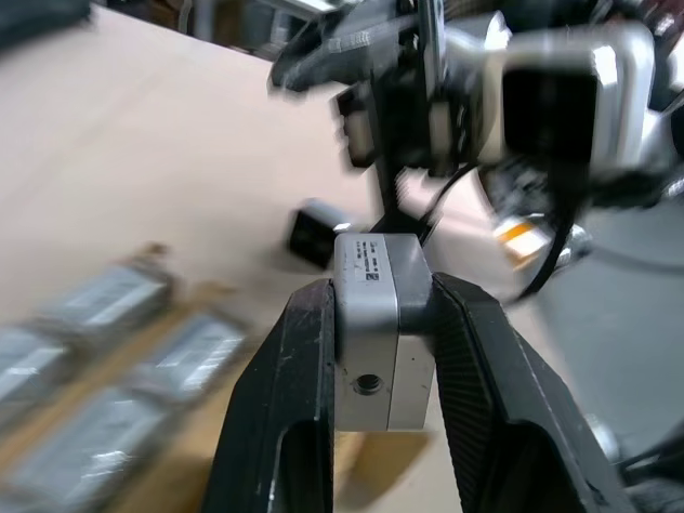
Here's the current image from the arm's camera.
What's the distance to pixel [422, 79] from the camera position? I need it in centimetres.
14.8 centimetres

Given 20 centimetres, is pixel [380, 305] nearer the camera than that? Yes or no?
yes

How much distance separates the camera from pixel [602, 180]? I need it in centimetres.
15.5 centimetres

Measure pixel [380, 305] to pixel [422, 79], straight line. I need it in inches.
3.8 inches

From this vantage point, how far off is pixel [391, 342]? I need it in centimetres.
9.1 centimetres

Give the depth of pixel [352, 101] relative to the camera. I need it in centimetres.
16.4 centimetres

